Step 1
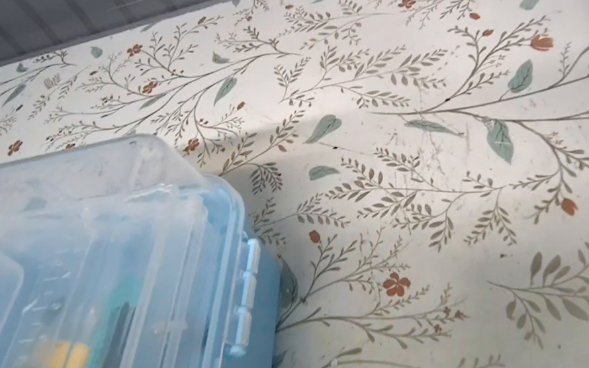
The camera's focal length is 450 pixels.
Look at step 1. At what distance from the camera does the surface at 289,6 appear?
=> Somewhere near 45.1 centimeters.
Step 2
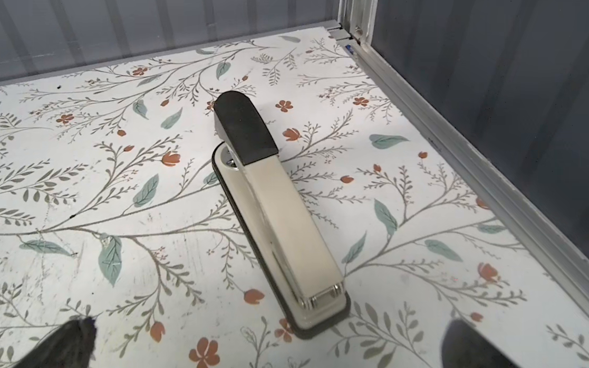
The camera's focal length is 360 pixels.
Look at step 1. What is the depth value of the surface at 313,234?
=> Around 29.6 centimeters.
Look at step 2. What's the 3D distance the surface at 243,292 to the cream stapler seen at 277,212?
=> Looks like 5.3 centimeters.
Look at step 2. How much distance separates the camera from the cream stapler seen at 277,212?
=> I'd say 20.7 centimeters.
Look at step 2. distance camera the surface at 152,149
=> Somewhere near 29.9 centimeters.
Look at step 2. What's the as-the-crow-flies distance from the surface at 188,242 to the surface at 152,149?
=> Somewhere around 9.9 centimeters.
